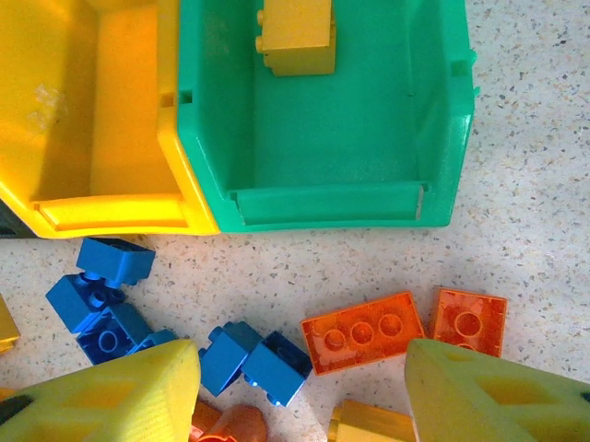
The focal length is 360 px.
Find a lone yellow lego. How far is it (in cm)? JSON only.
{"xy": [297, 35], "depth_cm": 19.7}
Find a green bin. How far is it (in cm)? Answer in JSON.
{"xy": [323, 203], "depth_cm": 18.0}
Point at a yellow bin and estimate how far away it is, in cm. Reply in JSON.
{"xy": [111, 212], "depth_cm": 20.5}
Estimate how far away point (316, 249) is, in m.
0.220
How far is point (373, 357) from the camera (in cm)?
19.8
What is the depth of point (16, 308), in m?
0.263
